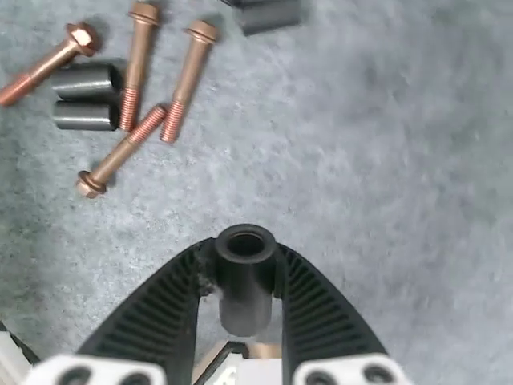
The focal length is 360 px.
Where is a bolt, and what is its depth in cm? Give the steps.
Location: (203, 34)
Edges: (160, 136), (205, 22)
Apparent span = sqrt((205 - 160)^2 + (136 - 22)^2) = 123 px
True span: about 7.3 cm
Distance = focal length * true span / apparent span = 360 * 7.3 / 123 = 21.4 cm
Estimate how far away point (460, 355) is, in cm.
27.5
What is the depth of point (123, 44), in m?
0.221
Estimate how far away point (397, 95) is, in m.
0.227
